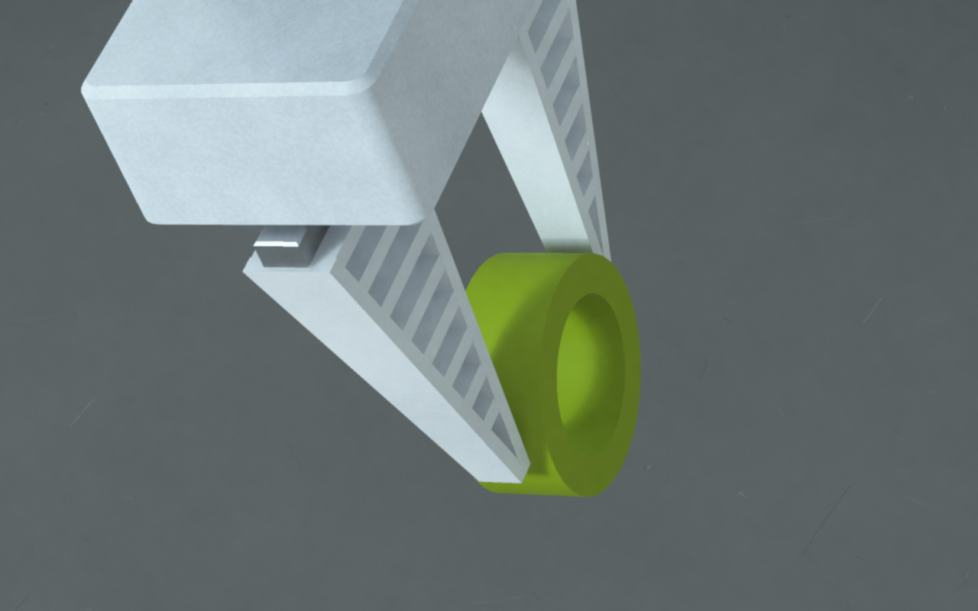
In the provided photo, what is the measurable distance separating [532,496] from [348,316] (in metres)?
0.320

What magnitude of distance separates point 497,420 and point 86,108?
0.368 m

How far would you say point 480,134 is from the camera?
97.5cm

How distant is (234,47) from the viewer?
56.0cm

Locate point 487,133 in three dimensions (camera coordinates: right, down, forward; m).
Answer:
(-0.001, -0.049, 0.975)

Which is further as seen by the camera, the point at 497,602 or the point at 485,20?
the point at 497,602

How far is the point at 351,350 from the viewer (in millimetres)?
601

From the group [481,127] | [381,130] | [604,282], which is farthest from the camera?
[481,127]

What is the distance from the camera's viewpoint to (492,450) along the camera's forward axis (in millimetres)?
634

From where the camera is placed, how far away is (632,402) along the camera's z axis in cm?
68.1

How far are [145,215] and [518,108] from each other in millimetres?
96

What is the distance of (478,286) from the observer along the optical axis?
0.656m

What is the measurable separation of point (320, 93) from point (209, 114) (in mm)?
23

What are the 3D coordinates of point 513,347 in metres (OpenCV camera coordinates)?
(0.005, 0.008, 0.645)

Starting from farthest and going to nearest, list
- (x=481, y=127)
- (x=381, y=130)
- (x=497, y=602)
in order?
(x=481, y=127), (x=497, y=602), (x=381, y=130)

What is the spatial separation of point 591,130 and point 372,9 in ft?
0.402

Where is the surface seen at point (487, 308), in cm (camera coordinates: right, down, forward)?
(0.0, 0.1, 65.1)

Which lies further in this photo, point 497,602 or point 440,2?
point 497,602

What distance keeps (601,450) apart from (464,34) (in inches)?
4.93

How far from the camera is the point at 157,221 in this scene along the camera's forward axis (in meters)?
0.582

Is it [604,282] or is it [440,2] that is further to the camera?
[604,282]

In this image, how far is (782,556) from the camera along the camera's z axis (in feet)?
2.924

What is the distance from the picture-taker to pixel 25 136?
97.2cm
